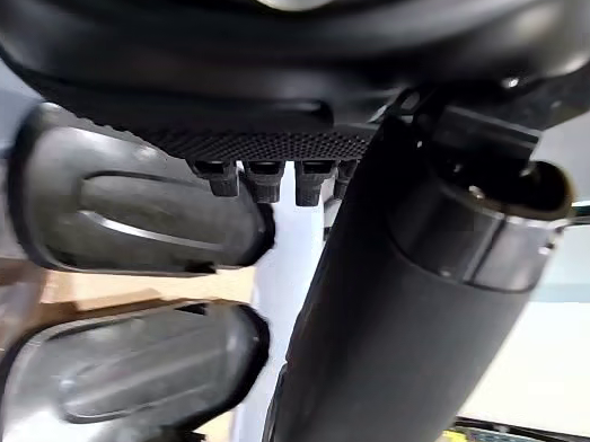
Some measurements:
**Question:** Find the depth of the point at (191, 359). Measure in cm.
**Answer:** 36.6 cm

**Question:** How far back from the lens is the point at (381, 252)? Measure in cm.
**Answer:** 6.1 cm

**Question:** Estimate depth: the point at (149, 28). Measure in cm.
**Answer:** 4.6 cm

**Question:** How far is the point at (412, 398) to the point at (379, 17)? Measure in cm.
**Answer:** 6.9 cm

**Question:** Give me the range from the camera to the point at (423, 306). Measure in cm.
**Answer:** 6.0 cm

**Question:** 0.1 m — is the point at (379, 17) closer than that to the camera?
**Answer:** Yes

